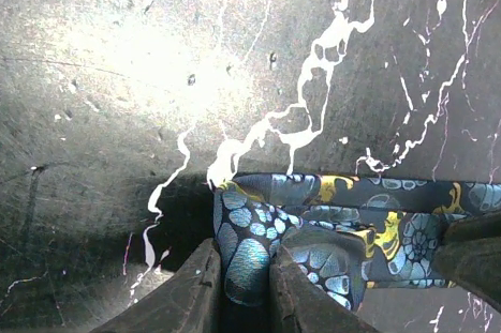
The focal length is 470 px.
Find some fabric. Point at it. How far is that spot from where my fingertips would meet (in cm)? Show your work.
Where the fingertips would meet: at (243, 253), depth ~ 14.9 cm
Fabric: at (358, 226), depth ~ 19.6 cm
Forward = object depth - fingertip depth = 19.6 - 14.9 = 4.7 cm
Right of the fingertips ~ 4.8 cm
Down from the fingertips ~ -0.6 cm
Distance = sqrt(forward**2 + right**2 + down**2) = sqrt(4.7**2 + 4.8**2 + (-0.6)**2) = 6.7 cm
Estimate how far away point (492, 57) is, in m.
0.238
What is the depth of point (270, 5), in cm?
17.2
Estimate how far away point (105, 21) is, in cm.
14.6
